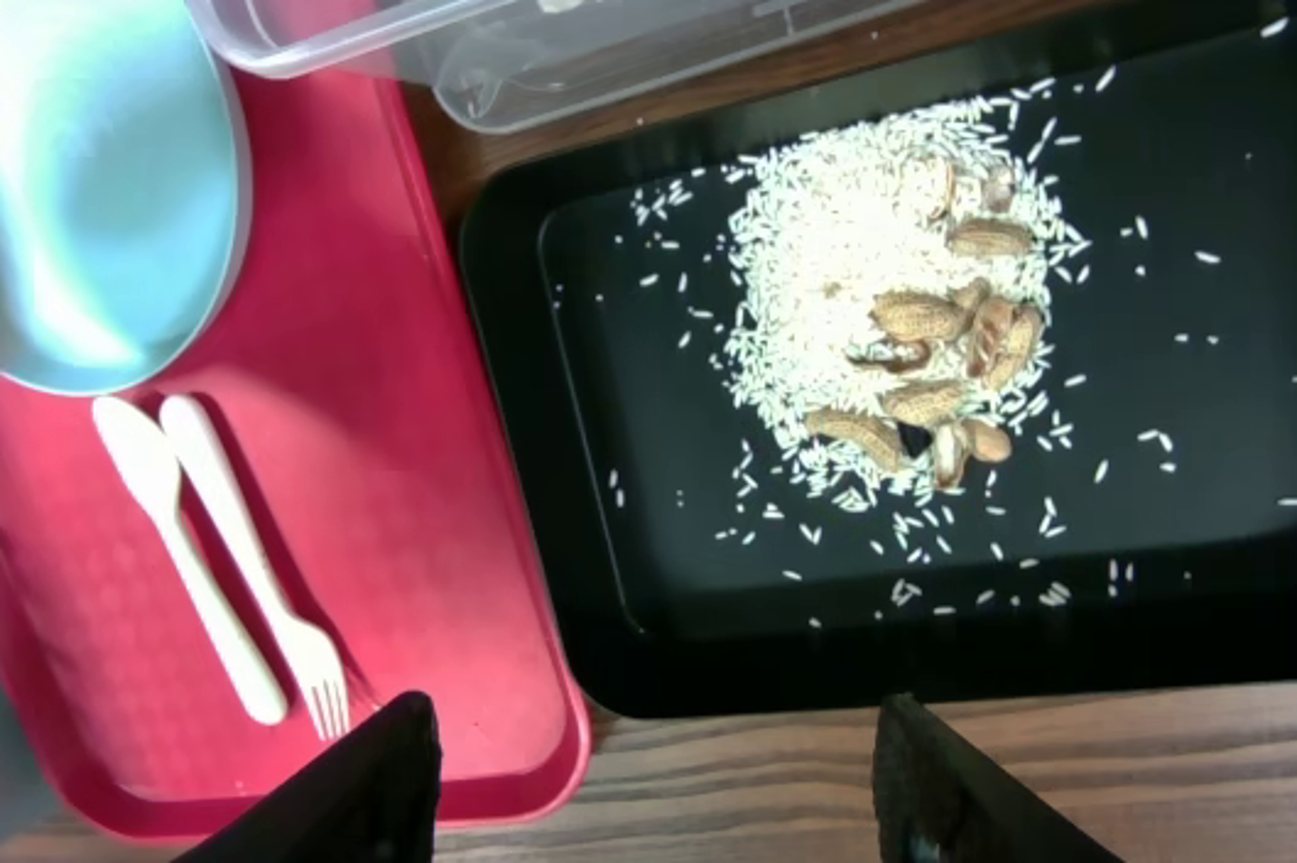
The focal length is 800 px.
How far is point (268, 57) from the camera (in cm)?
17.9
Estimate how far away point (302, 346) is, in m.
0.310
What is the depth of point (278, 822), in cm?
6.2
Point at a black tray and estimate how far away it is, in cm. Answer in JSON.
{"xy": [1254, 133], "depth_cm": 22.1}
